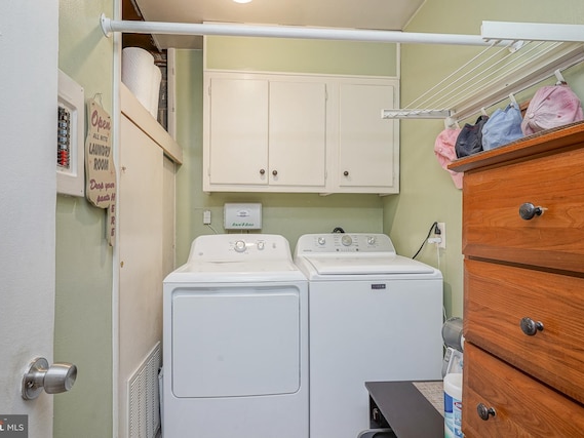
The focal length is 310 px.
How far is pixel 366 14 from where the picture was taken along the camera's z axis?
2.12 m

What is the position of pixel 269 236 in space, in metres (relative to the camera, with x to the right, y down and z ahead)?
(-0.16, 0.13, 2.24)

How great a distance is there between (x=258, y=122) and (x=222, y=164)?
0.38 m

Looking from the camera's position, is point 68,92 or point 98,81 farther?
point 98,81

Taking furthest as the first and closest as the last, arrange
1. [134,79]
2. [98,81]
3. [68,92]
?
[134,79], [98,81], [68,92]

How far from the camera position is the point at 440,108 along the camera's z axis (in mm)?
1831

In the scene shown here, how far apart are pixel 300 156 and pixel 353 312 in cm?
112

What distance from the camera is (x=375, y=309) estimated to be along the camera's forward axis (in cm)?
164

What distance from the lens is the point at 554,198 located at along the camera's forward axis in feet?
1.82

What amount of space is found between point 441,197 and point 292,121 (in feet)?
3.56

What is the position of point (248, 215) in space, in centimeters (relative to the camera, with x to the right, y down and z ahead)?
(-34, -2, 241)

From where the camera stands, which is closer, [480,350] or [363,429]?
[480,350]

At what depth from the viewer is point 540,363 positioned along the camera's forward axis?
1.88 feet

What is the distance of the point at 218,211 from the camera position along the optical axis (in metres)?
2.47

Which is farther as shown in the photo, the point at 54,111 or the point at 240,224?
the point at 240,224

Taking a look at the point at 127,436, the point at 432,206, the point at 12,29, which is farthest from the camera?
the point at 432,206

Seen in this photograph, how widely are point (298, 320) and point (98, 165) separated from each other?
3.75 ft

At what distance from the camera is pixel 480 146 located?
4.09 feet

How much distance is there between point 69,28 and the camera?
2.93 feet

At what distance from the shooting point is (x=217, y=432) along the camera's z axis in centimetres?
154

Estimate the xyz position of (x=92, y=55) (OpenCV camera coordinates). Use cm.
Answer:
(-67, -55, 103)

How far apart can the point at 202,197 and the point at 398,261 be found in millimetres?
1533

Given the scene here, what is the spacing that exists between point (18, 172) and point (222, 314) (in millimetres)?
1171
